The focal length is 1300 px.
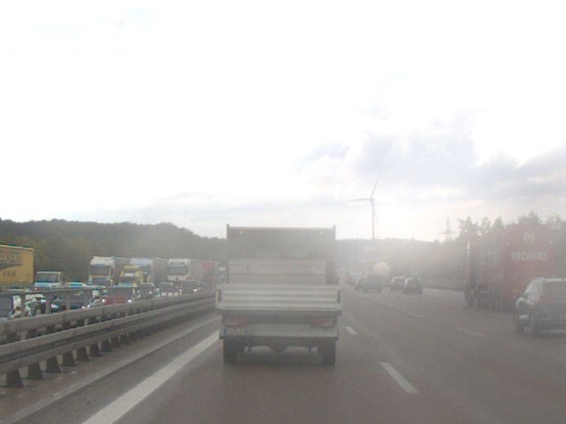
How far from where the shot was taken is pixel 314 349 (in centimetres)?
2119

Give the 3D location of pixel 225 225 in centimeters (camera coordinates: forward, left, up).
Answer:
(2258, 98, -23)

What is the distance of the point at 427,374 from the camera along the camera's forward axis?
20444 mm

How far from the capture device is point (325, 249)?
22.6 m

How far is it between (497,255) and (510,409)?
4624cm

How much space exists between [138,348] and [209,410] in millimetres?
11296

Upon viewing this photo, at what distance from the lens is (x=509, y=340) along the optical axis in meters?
32.3

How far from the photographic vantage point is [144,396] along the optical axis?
16746mm

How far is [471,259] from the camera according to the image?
2402 inches

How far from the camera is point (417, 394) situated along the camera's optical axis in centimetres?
1721

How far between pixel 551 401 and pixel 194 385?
5.02 meters

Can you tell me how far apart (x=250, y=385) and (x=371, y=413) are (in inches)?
162

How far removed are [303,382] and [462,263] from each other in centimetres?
5592

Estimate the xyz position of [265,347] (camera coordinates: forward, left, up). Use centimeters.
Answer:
(2017, 27, -200)

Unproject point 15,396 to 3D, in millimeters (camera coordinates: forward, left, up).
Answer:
(15582, 3184, -2103)

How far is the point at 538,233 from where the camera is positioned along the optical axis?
6069 centimetres

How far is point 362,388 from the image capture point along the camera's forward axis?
17861 mm

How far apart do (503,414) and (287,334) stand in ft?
19.7
